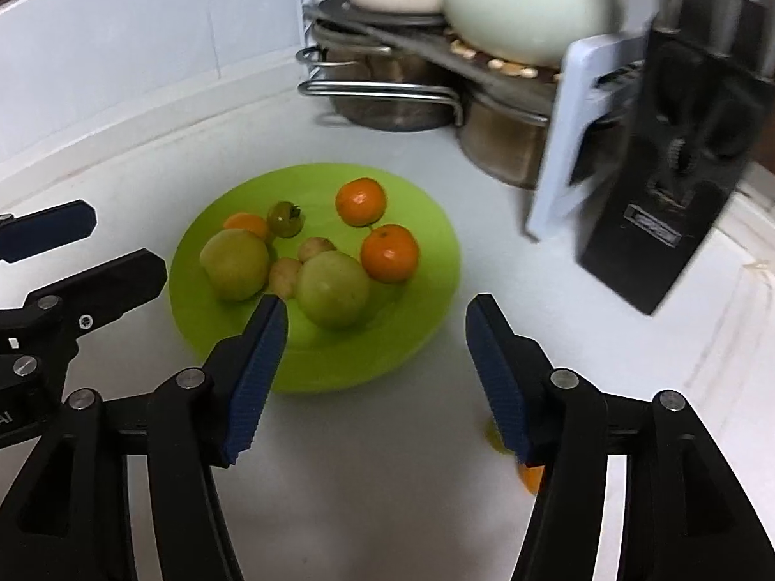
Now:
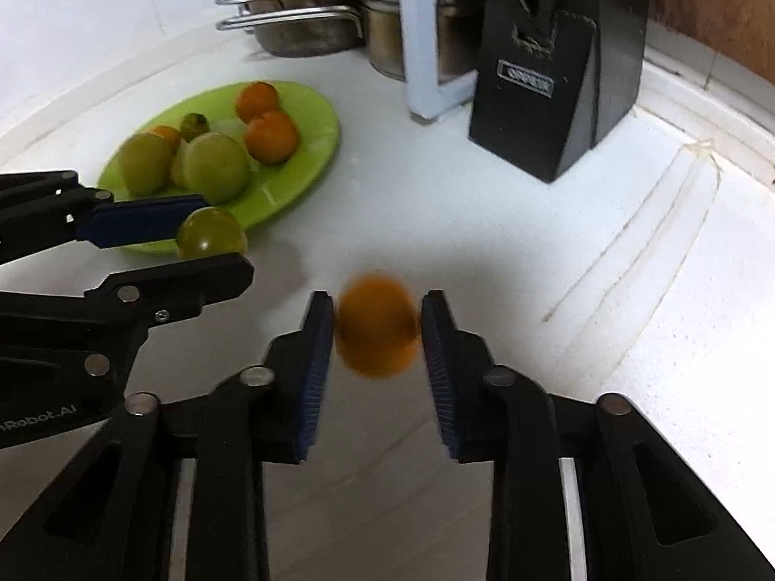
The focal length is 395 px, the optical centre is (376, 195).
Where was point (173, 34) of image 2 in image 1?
[232, 77]
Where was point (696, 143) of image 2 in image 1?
[754, 264]
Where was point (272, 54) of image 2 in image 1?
[349, 121]
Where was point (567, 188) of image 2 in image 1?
[661, 319]
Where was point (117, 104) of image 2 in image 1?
[166, 151]
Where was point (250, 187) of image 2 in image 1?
[369, 312]
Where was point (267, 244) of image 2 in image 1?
[397, 381]
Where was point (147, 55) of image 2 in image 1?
[200, 98]
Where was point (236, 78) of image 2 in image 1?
[314, 150]
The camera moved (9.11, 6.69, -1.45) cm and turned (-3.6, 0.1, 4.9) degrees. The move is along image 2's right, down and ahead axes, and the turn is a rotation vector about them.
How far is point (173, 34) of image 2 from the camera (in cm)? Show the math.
Match in image 1: (232, 77)
Lens distortion: too large to triangulate
Depth by eye ≈ 49.8 cm
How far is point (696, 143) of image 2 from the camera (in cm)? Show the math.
Match in image 1: (754, 264)
Lens distortion: too large to triangulate
Depth by eye ≈ 27.3 cm
